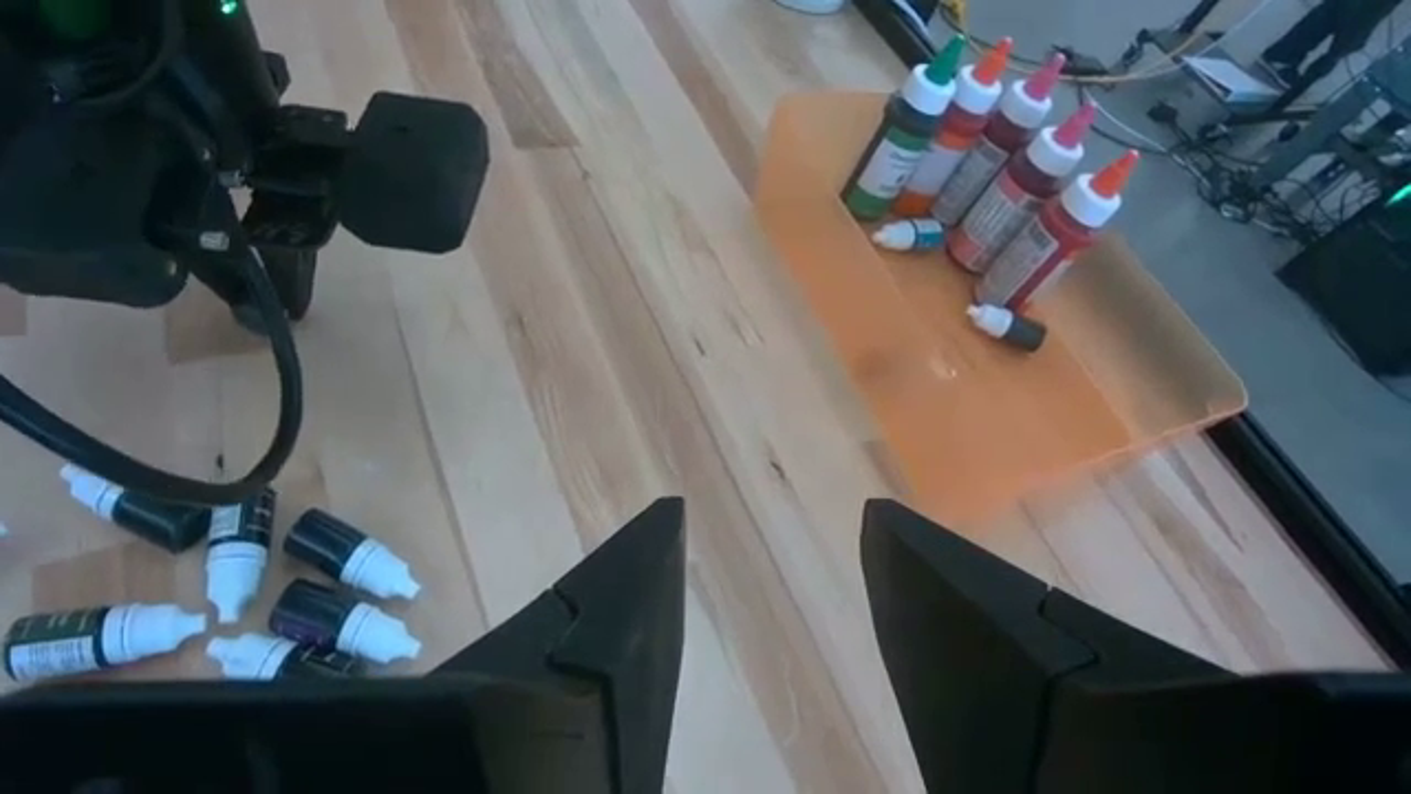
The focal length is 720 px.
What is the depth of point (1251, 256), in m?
2.336
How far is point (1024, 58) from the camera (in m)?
2.608
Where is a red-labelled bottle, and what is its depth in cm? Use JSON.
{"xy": [1030, 265], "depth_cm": 41.6}
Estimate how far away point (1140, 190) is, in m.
2.376
